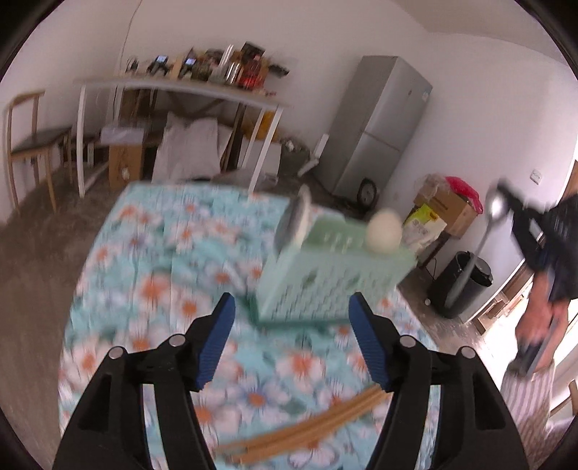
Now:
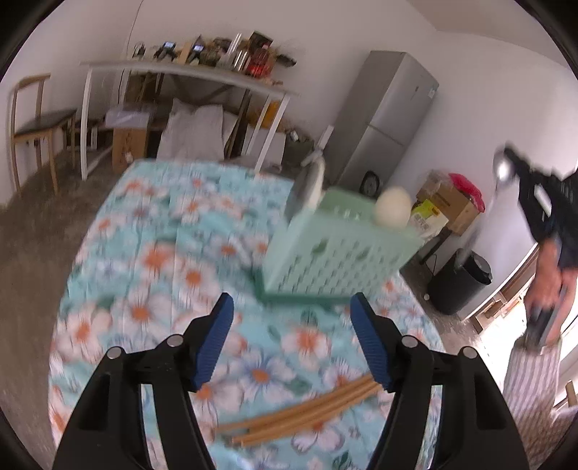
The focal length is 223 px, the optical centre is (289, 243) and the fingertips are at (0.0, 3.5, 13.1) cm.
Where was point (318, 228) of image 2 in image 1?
[307, 260]
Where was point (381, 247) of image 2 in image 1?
[372, 272]
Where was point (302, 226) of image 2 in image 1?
[291, 261]
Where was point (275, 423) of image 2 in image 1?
[272, 442]
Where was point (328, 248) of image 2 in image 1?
[318, 278]
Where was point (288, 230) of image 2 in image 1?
[278, 262]
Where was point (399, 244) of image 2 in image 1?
[391, 267]
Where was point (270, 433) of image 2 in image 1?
[267, 451]
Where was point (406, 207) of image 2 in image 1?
[396, 230]
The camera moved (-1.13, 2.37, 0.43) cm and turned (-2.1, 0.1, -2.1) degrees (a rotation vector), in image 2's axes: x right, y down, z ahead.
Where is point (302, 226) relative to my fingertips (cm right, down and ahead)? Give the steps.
In image 1: (291, 261)
Lens distortion: small
With the camera's turn undone = (291, 261) rotated by (2.1, -0.1, 2.1) degrees = (290, 253)
Disparity in y = 253 − 226 = 27 px
Pixels from centre = 253 − 243 = 10 px
Depth = (focal length × move down − pixels from centre × move ahead) / disparity = (223 × 2.37 − 10 × 0.43) / 27 = (528.51 − 4.3) / 27 = 524.21 / 27 = 19.4 cm
Right of the camera = (x − centre x) × depth / focal length = (302 − 289) × 19.4 / 223 = 1.1 cm
Down from the camera = (y − centre y) × depth / focal length = (226 − 243) × 19.4 / 223 = -1.5 cm
Offset = (right, down, depth) − fingertips = (1.1, -1.5, 19.4) − (0.0, 3.5, 13.1) = (1.1, -5.0, 6.3) cm
Between the fingers? no
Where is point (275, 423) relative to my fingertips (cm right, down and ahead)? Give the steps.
In image 1: (272, 442)
Lens distortion: too large to triangulate
Estimated depth ≈ 15.2 cm
Right of the camera ≈ -1.2 cm
Down from the camera ≈ 16.1 cm
Offset = (right, down, depth) − fingertips = (-1.2, 16.1, 15.2) − (0.0, 3.5, 13.1) = (-1.2, 12.6, 2.1) cm
Between the fingers? no
